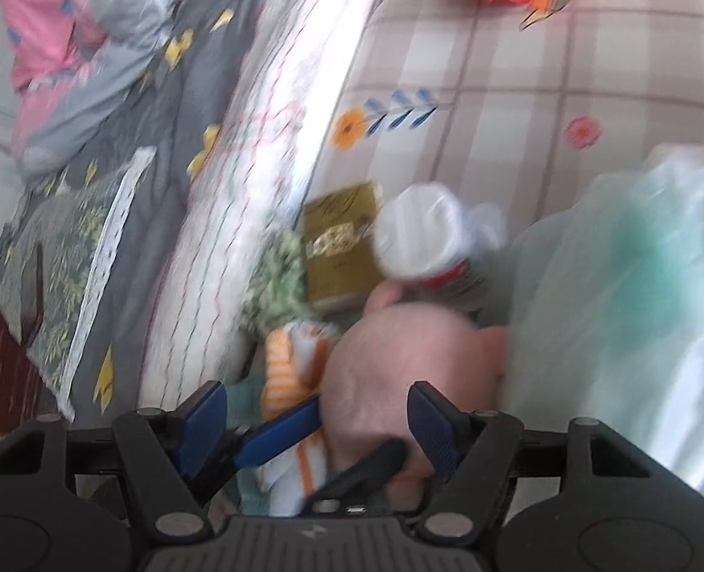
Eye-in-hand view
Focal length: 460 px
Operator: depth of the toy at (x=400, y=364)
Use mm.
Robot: 195 mm
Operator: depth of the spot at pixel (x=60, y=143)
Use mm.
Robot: 823 mm
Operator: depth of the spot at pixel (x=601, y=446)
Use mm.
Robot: 78 mm
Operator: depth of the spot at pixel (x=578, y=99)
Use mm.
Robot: 242 mm
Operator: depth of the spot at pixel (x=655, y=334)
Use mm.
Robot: 106 mm
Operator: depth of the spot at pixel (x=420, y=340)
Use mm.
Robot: 197 mm
